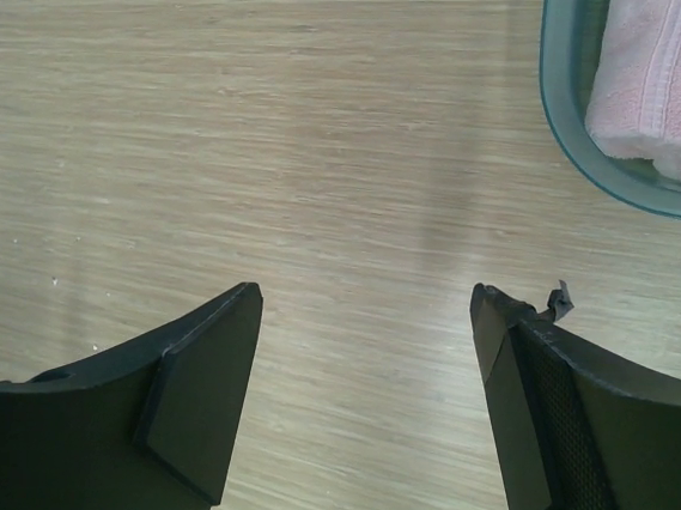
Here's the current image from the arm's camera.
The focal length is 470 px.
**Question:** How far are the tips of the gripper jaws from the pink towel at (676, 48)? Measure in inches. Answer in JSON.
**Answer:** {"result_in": 7.6}

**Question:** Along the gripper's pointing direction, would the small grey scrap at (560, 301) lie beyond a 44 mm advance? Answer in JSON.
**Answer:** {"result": true}

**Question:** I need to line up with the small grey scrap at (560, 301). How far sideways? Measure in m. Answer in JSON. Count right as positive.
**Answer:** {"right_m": 0.126}

